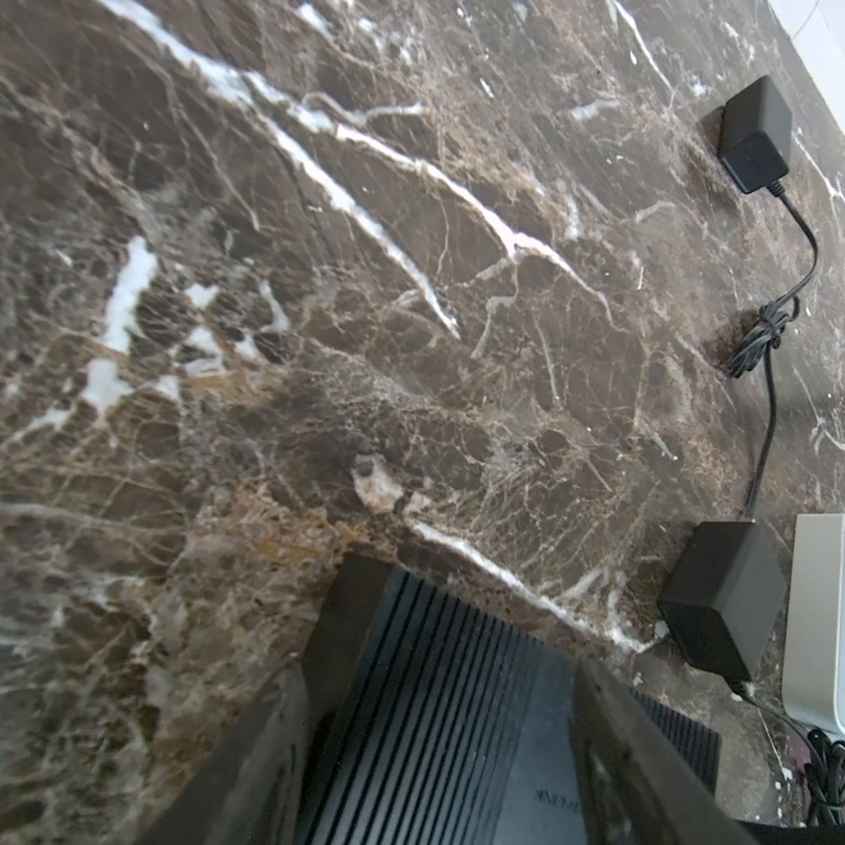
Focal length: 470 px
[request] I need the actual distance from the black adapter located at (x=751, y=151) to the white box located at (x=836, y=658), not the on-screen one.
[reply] 26.0 cm
